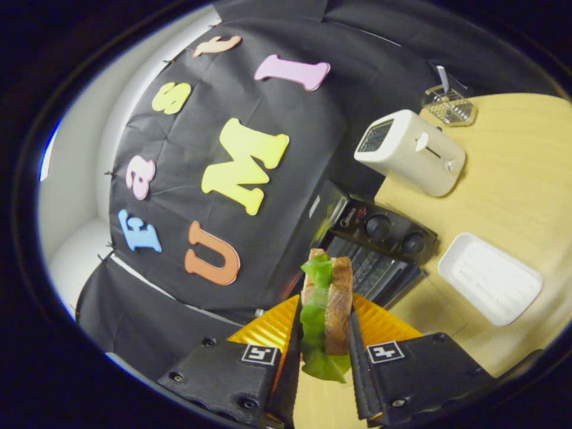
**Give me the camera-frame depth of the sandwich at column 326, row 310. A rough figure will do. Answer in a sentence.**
The range from the camera to the sandwich at column 326, row 310 is 0.10 meters.

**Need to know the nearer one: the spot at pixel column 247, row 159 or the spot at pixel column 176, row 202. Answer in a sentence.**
Of the spot at pixel column 247, row 159 and the spot at pixel column 176, row 202, the lower depth value goes to the spot at pixel column 247, row 159.

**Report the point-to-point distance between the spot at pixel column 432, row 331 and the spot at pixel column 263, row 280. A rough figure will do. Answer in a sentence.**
As the crow flies, the spot at pixel column 432, row 331 to the spot at pixel column 263, row 280 is 0.71 meters.

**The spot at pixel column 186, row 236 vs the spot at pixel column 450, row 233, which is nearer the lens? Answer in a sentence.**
The spot at pixel column 186, row 236 and the spot at pixel column 450, row 233 differ in depth, and the closer of them is the spot at pixel column 450, row 233.

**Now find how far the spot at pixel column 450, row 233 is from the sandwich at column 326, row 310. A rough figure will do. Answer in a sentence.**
A straight line from the sandwich at column 326, row 310 to the spot at pixel column 450, row 233 would be 0.28 meters long.

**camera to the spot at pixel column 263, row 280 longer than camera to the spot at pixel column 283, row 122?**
yes

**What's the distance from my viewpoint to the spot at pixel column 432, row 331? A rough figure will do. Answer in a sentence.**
The distance from the camera to the spot at pixel column 432, row 331 is 0.17 meters.

